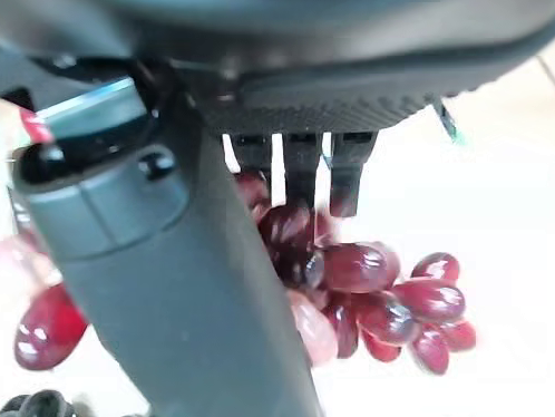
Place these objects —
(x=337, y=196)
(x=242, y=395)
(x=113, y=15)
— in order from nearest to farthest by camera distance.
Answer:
(x=113, y=15)
(x=242, y=395)
(x=337, y=196)

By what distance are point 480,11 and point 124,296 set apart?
0.06m

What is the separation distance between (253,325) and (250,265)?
0.01m

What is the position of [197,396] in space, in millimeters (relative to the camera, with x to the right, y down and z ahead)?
(-15, 36, 62)

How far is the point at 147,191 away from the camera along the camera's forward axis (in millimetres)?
49

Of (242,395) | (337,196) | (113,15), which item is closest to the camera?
(113,15)

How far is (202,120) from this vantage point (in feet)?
0.20

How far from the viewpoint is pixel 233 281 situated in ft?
0.20

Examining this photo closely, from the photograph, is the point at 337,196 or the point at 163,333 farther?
the point at 337,196

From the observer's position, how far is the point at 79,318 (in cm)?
10.3

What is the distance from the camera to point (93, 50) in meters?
0.05

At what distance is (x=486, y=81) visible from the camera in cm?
5.7

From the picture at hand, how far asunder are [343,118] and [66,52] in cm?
5.2

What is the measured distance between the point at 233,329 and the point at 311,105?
4.5 cm

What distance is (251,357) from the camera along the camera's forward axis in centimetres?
6.4

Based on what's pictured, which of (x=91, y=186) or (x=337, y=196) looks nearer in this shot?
(x=91, y=186)

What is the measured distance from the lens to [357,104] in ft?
0.22

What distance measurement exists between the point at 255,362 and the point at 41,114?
56 millimetres

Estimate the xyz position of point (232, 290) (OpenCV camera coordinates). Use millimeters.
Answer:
(-8, 15, 59)

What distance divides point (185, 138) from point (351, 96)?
0.03m

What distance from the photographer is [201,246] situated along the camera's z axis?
0.05 metres

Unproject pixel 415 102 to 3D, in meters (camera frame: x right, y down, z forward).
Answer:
(0.025, -0.020, 0.065)

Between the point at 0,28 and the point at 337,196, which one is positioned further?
the point at 337,196
